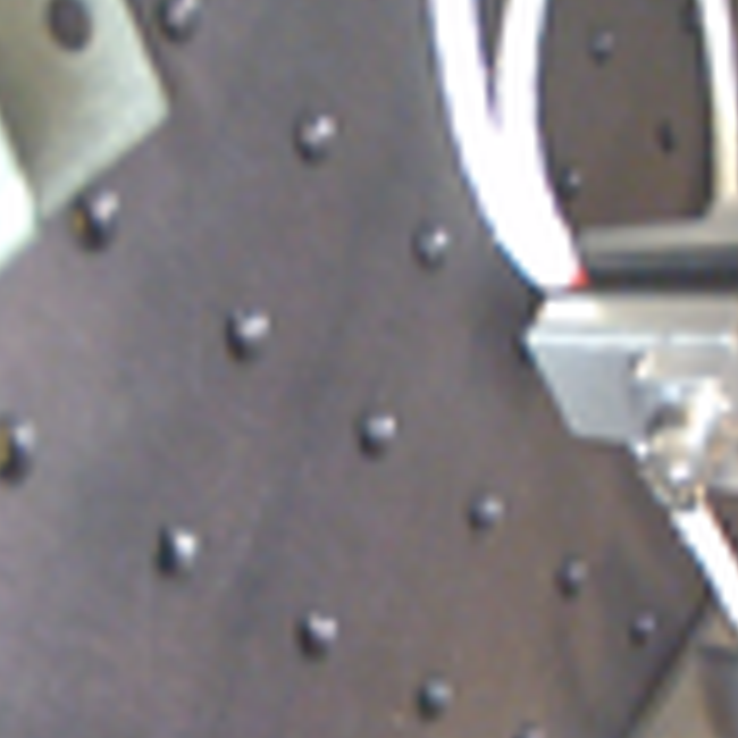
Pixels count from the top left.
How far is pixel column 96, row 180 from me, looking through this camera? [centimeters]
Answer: 11 centimeters.
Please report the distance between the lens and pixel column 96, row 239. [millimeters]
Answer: Pixel column 96, row 239 sits about 111 millimeters away.
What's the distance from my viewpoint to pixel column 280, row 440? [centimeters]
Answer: The depth is 12 centimeters.
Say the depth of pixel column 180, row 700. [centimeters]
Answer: Depth: 11 centimeters.
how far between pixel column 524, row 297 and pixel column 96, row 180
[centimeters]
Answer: Roughly 8 centimeters.
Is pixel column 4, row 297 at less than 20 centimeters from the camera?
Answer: yes
